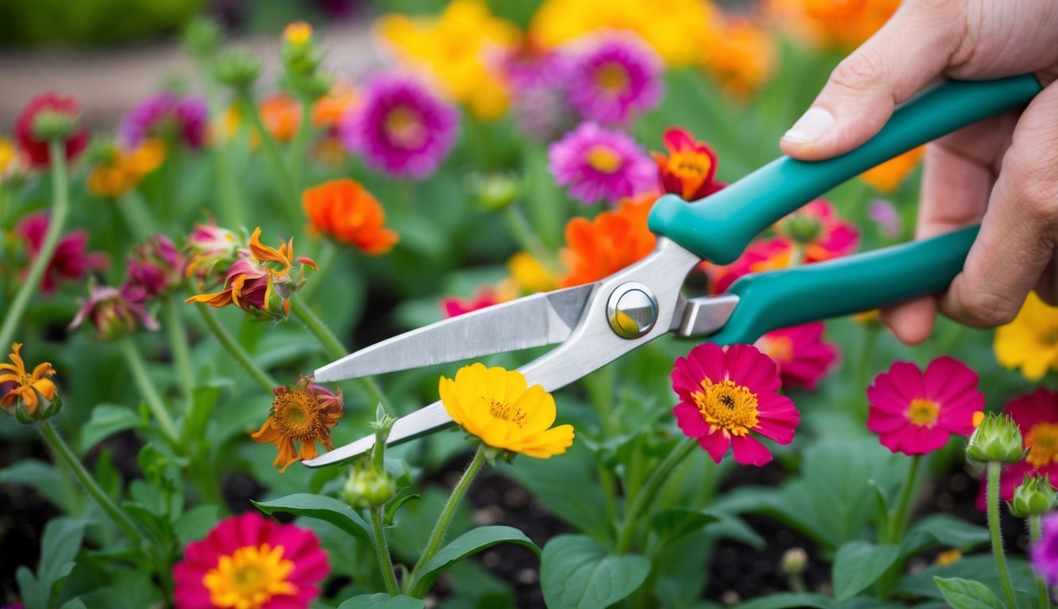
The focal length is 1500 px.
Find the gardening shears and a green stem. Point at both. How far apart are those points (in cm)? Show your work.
Gardening shears: pixel (689, 244), depth ≈ 40.5 cm
Green stem: pixel (448, 513), depth ≈ 38.4 cm
Difference in the image plane ≈ 9.4 cm
Depth difference = 40.5 − 38.4 = 2.1 cm
Straight-line distance = √(difference in the image plane² + depth difference²) = √(9.4² + 2.1²) = 9.6 cm
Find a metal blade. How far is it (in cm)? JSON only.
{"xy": [470, 335], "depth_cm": 39.2}
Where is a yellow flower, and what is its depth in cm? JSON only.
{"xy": [505, 411], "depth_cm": 36.8}
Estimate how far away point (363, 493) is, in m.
0.353
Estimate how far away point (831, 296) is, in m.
0.428
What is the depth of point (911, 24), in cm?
42.2
